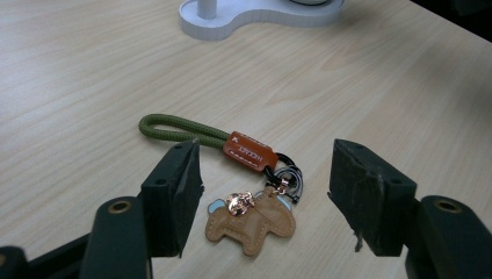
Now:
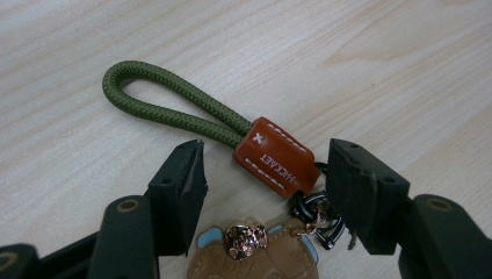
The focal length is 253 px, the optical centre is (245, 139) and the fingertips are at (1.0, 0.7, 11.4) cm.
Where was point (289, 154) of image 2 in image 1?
[255, 146]
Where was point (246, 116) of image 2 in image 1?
[226, 132]
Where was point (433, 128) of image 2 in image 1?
[341, 129]
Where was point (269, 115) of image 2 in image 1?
[240, 134]
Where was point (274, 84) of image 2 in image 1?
[239, 117]
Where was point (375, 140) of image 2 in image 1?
[307, 139]
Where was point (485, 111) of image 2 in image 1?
[368, 116]
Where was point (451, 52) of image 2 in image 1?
[337, 91]
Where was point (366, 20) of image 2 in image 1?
[284, 82]
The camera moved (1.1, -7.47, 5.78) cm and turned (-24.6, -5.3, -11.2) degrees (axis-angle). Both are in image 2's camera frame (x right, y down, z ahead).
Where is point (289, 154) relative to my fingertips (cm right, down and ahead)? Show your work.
Match in image 1: (255, 146)
Lens distortion: small
Corrected for the turn = (255, 146) rotated by (24.6, 5.3, 11.2) degrees = (290, 36)
Disparity in y = 36 - 154 = -118 px
Pixels from centre = 36 - 139 = -103 px
Depth = (focal length * move down - pixels from centre * move ahead) / disparity = (253 * (-7.47) - (-103) * 5.78) / (-118) = (-1889.91 - (-595.34)) / (-118) = -1294.57 / (-118) = 11.0 cm
Right of the camera = (x - centre x) * depth / focal length = (289 - 245) * 11.0 / 253 = 1.9 cm
Down from the camera = (y - centre y) * depth / focal length = (154 - 139) * 11.0 / 253 = 0.7 cm
From the fingertips = (right, down, depth) - fingertips = (1.9, 0.7, 11.0) - (1.0, 0.7, 11.4) = (0.9, 0.0, -0.4) cm
If I closed now, would that point be between the fingertips? yes
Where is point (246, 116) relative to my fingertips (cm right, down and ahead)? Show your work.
Match in image 1: (226, 132)
Lens distortion: small
Corrected for the turn = (226, 132) rotated by (24.6, 5.3, 11.2) degrees = (262, 14)
Disparity in y = 14 - 116 = -102 px
Pixels from centre = 14 - 139 = -125 px
Depth = (focal length * move down - pixels from centre * move ahead) / disparity = (253 * (-7.47) - (-125) * 5.78) / (-102) = (-1889.91 - (-722.5)) / (-102) = -1167.41 / (-102) = 11.4 cm
Right of the camera = (x - centre x) * depth / focal length = (246 - 245) * 11.4 / 253 = 0.0 cm
Down from the camera = (y - centre y) * depth / focal length = (116 - 139) * 11.4 / 253 = -1.0 cm
From the fingertips = (right, down, depth) - fingertips = (0.0, -1.0, 11.4) - (1.0, 0.7, 11.4) = (-1.0, -1.7, 0.0) cm
If I closed now, would that point be between the fingertips? maybe
